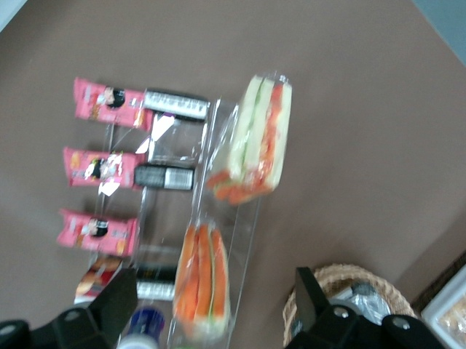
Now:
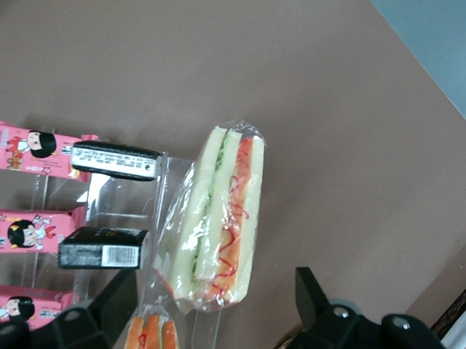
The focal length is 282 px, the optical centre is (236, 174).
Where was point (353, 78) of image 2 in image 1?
[372, 45]
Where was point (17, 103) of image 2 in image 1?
[90, 69]
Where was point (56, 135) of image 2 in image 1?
[126, 90]
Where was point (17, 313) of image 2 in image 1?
[95, 232]
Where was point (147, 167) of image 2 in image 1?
[200, 108]
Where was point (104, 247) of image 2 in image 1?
[167, 170]
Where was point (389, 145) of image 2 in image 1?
[405, 107]
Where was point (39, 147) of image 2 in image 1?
[113, 99]
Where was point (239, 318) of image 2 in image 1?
[267, 255]
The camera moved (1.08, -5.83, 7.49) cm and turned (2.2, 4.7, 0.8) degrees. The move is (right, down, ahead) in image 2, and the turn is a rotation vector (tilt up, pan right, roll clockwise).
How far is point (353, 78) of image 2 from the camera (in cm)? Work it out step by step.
In image 1: (372, 45)
Lens distortion: small
Without the rotation = (372, 45) rotated by (-2.2, -4.7, -0.8) degrees = (341, 60)
Parallax in y = 60 − 78 = -18 px
Pixels from centre = 60 − 174 = -114 px
Depth = (focal length × move down − pixels from centre × move ahead) / parallax = (282 × (-5.83) − (-114) × 7.49) / (-18) = (-1644.06 − (-853.86)) / (-18) = -790.2 / (-18) = 43.9 cm
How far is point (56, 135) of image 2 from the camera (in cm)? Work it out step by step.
In image 1: (126, 90)
Lens distortion: small
Without the rotation = (126, 90) rotated by (-2.2, -4.7, -0.8) degrees = (99, 101)
Parallax in x = 99 − 56 = 43 px
Pixels from centre = 99 − 236 = -137 px
Depth = (focal length × move right − pixels from centre × move ahead) / parallax = (282 × 1.08 − (-137) × 7.49) / 43 = (304.56 − (-1026.13)) / 43 = 1330.69 / 43 = 30.9 cm
